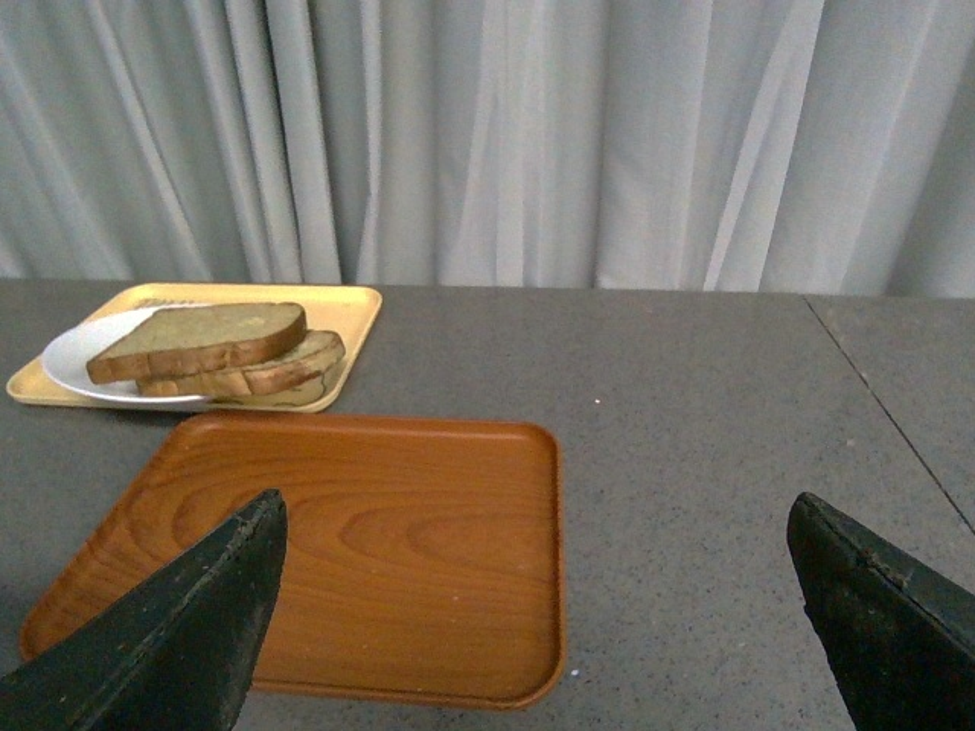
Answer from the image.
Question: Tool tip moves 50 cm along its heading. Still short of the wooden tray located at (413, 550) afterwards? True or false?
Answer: False

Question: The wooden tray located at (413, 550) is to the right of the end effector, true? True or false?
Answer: False

